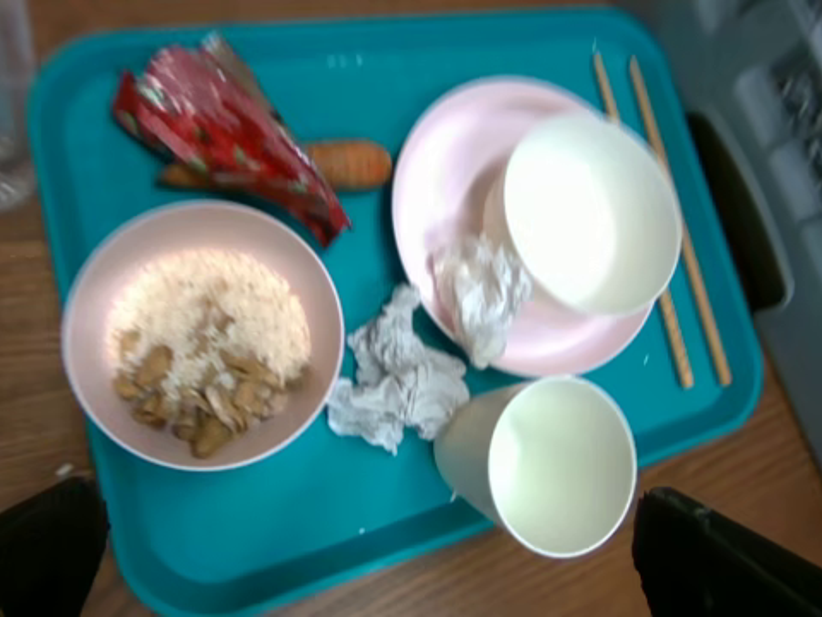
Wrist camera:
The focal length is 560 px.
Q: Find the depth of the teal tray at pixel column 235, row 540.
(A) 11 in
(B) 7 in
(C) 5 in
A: A
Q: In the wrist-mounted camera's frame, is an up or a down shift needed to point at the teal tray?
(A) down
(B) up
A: A
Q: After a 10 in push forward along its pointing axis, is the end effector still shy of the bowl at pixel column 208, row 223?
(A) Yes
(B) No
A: B
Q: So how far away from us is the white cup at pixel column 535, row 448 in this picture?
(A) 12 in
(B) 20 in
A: A
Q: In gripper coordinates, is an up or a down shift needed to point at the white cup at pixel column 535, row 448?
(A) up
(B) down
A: B
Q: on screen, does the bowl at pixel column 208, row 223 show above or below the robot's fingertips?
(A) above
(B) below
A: A
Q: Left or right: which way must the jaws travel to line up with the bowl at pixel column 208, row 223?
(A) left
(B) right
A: A
